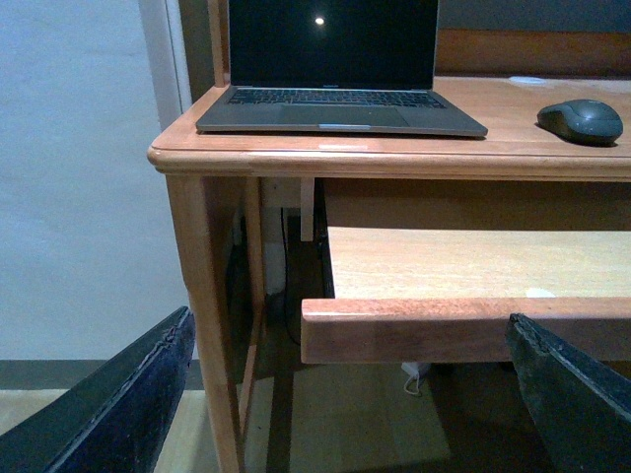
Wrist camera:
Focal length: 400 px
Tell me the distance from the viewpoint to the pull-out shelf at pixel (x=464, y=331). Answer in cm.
25.4 cm
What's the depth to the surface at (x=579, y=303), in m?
0.262 m
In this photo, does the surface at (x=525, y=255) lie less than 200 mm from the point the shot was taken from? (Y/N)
N
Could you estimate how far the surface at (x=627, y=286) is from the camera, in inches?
12.9 in
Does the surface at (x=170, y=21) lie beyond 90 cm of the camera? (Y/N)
N
